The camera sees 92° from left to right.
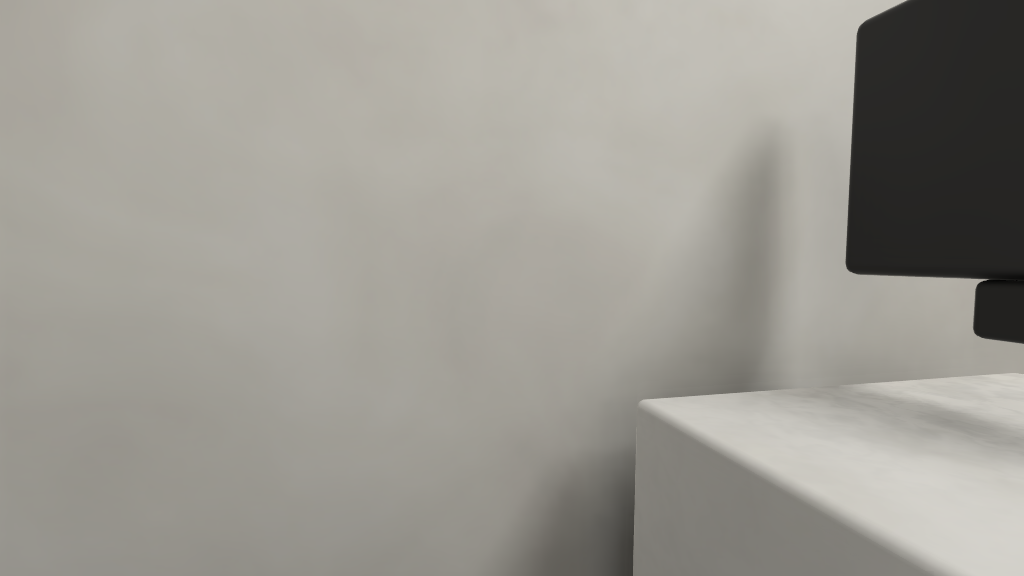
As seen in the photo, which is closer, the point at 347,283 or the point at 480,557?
the point at 347,283

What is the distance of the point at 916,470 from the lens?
38.5 centimetres

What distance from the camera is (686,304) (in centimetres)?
73.0

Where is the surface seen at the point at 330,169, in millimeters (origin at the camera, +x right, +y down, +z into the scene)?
(-217, -141, 592)

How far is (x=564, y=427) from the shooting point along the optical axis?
0.691m

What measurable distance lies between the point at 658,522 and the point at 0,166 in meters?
0.780

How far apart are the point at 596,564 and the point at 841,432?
0.408 metres

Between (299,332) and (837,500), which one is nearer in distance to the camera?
(837,500)

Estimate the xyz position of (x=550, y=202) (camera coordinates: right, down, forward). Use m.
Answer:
(0.052, -0.115, 0.666)

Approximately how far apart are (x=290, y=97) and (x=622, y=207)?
44.2cm

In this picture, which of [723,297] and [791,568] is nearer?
[791,568]

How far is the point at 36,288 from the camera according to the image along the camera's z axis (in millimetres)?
523

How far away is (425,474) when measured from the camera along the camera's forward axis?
644mm

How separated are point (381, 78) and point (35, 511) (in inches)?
24.15

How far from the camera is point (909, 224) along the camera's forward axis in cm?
56.2

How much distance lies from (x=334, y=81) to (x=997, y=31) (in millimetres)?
690

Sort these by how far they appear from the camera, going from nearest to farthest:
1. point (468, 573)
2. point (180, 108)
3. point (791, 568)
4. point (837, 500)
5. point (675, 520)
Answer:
1. point (837, 500)
2. point (791, 568)
3. point (675, 520)
4. point (180, 108)
5. point (468, 573)

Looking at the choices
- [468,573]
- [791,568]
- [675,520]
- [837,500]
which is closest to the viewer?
[837,500]

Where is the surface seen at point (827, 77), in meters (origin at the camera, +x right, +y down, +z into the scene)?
(0.491, -0.328, 0.772)

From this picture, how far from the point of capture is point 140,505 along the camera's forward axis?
561 mm

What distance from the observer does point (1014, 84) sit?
0.469 meters

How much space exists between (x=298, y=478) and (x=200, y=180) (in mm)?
367

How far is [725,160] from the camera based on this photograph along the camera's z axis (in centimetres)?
73.3
